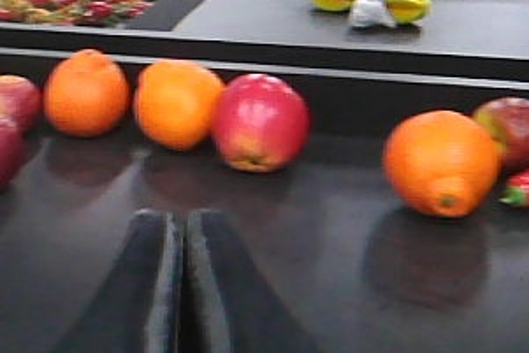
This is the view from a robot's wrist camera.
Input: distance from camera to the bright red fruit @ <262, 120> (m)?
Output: Roughly 0.82 meters.
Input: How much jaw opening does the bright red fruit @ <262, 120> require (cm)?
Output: 9 centimeters or so.
